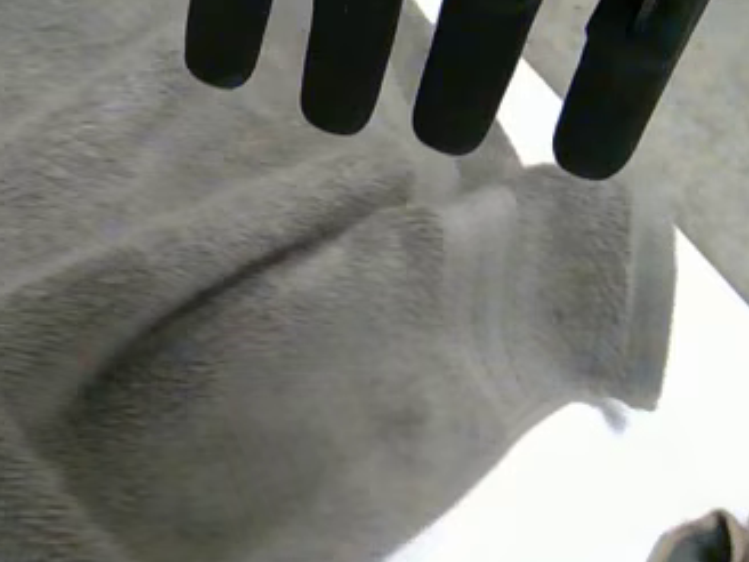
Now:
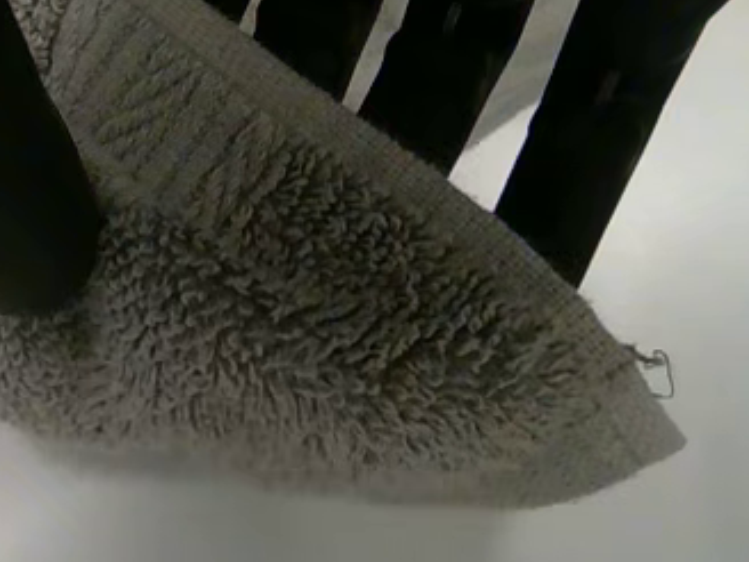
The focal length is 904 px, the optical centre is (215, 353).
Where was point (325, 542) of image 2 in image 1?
out of view
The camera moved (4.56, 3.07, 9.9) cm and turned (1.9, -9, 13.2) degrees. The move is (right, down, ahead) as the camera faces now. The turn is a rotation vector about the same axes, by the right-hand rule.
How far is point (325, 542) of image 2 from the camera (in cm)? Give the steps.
Match in image 1: out of view, so can't triangulate
Depth ~ 15.1 cm
